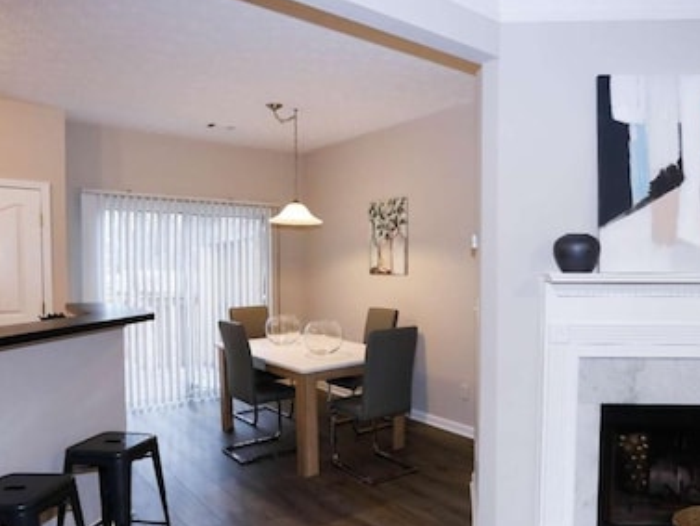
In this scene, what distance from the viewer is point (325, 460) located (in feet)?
12.2

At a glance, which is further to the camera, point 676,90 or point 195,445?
point 195,445

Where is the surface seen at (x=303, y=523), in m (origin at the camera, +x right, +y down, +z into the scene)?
(-0.24, 1.43, 2.82)

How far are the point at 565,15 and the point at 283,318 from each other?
125 inches

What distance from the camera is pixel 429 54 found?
2465 millimetres

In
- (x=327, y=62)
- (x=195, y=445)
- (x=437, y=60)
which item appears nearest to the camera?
(x=437, y=60)

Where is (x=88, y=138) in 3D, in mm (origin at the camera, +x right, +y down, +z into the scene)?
(-2338, -1123, 5061)

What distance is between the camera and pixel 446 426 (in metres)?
4.29

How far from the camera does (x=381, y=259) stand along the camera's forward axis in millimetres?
5037

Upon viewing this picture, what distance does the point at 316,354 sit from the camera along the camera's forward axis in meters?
3.82

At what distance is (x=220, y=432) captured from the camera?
4.44 m

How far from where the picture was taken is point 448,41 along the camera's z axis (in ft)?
7.16

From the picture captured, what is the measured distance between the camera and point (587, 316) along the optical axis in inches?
85.8

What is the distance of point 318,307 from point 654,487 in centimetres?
418

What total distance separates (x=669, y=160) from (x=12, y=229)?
4.63 meters

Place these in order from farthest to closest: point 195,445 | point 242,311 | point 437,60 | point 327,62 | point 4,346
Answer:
point 242,311 → point 195,445 → point 327,62 → point 437,60 → point 4,346

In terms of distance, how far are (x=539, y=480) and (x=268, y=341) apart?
2.70 metres

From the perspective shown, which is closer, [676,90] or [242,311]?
[676,90]

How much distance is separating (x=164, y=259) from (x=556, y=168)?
164 inches

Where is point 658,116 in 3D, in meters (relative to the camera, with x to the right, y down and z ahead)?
(1.39, -0.66, 2.16)

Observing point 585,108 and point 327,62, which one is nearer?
point 585,108

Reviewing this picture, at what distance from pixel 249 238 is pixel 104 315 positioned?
3008mm

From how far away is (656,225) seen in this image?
2156 mm
